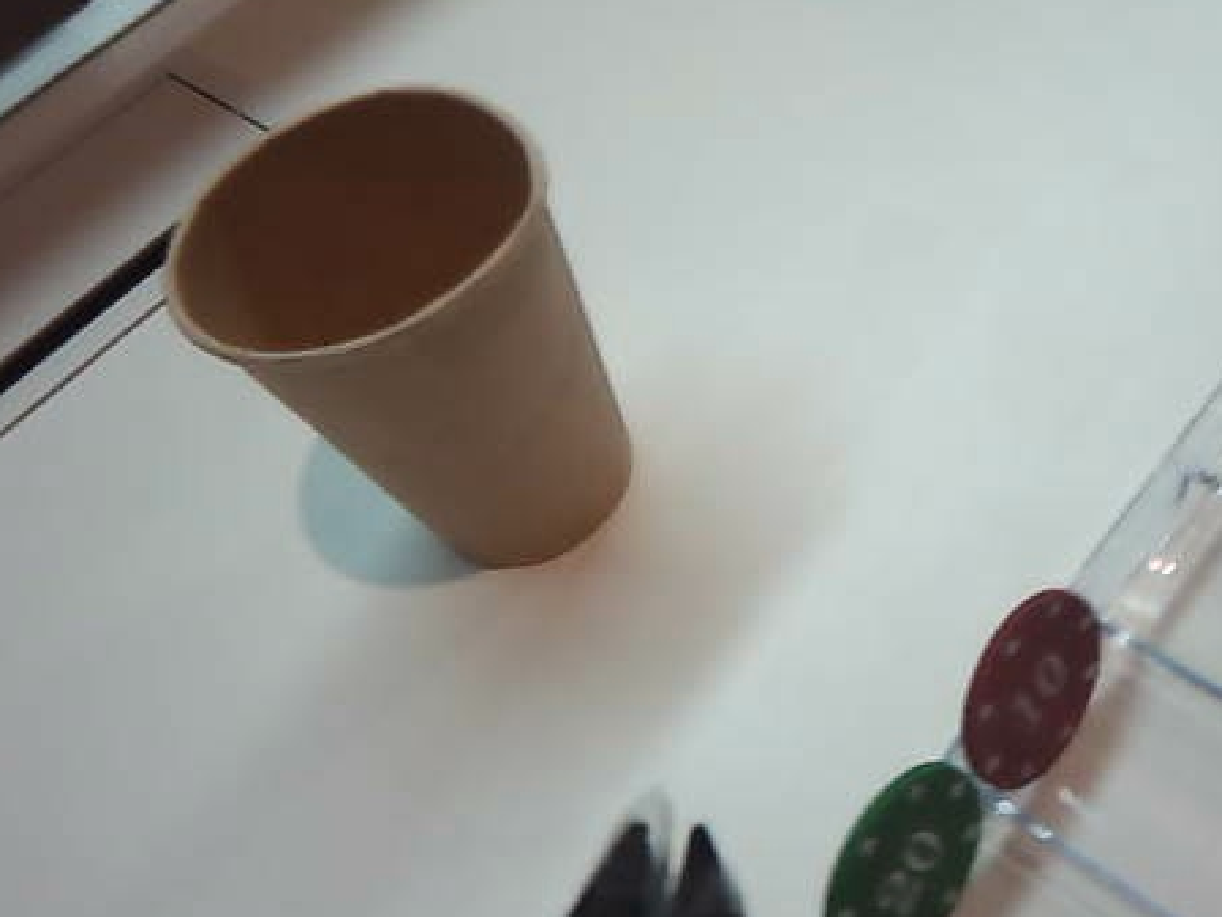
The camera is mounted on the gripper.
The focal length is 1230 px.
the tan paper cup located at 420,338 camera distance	219 millimetres
